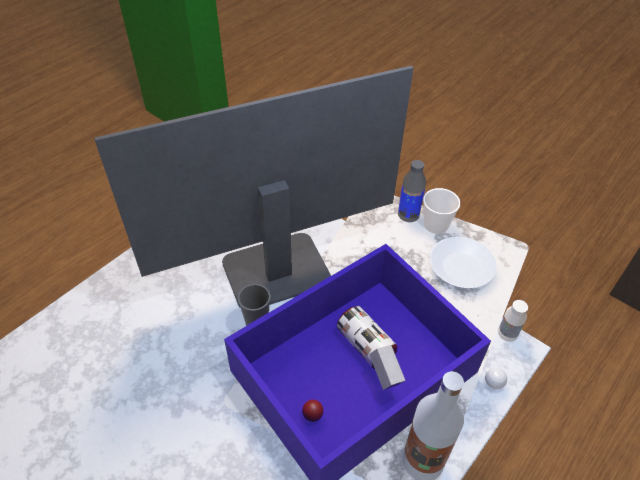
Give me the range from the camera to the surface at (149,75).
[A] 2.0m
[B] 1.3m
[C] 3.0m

C

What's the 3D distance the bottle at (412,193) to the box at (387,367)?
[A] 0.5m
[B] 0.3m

A

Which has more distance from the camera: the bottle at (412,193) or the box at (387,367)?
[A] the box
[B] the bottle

B

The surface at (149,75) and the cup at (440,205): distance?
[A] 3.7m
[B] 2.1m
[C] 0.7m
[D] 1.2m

B

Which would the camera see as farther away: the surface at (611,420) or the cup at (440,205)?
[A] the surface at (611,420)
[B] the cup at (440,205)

A

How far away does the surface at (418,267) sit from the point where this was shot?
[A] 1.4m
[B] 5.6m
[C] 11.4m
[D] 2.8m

A

